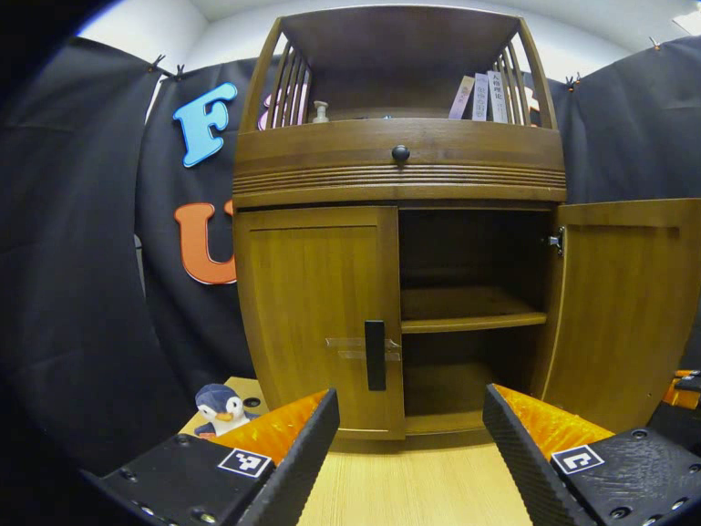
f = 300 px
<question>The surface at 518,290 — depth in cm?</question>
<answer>53.3cm</answer>
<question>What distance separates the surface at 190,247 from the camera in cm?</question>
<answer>87.0cm</answer>
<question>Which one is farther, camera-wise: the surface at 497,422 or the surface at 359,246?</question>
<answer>the surface at 359,246</answer>
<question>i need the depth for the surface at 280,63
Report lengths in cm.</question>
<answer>51.6cm</answer>
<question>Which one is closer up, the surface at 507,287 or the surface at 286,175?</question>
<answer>the surface at 286,175</answer>
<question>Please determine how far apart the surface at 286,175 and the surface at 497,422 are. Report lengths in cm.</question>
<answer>42.5cm</answer>
